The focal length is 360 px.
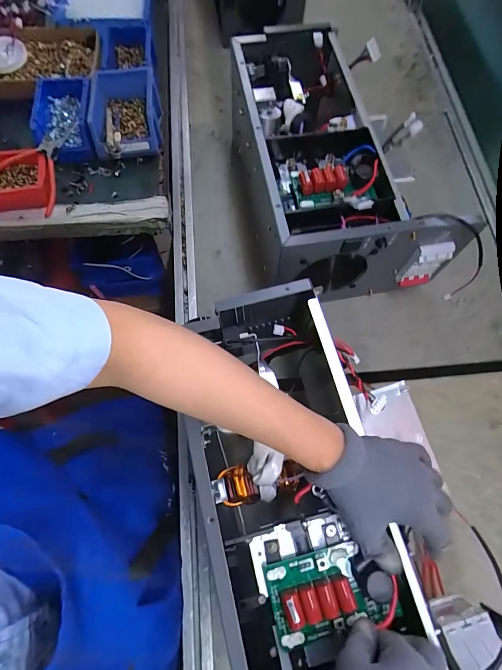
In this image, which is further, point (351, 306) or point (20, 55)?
point (20, 55)

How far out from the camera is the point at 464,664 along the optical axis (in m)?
0.356

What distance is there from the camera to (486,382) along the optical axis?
609 mm

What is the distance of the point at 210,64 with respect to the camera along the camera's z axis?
0.856 m

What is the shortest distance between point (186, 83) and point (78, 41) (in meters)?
0.240

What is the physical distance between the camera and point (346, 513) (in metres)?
0.307

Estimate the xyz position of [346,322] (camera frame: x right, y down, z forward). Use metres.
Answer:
(0.173, -0.022, 0.642)

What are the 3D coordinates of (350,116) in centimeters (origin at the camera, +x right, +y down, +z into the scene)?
(15.7, -34.5, 56.2)

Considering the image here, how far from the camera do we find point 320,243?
47.7cm

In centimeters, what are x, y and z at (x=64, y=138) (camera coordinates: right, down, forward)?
(-37.3, -39.3, 71.1)

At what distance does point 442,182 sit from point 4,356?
2.981 feet

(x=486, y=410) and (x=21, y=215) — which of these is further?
(x=21, y=215)

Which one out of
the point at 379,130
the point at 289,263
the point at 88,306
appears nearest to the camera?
the point at 88,306

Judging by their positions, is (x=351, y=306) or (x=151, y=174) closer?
(x=351, y=306)

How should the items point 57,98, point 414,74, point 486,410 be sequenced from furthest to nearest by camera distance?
point 414,74 → point 57,98 → point 486,410

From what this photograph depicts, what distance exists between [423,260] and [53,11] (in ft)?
3.431

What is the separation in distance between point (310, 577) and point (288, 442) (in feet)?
0.557

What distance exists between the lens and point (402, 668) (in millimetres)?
262

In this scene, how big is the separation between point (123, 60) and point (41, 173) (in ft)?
1.197

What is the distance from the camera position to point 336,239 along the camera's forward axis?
473mm

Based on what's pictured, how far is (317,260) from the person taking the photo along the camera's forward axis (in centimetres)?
51.0

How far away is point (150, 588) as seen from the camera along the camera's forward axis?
0.384 metres
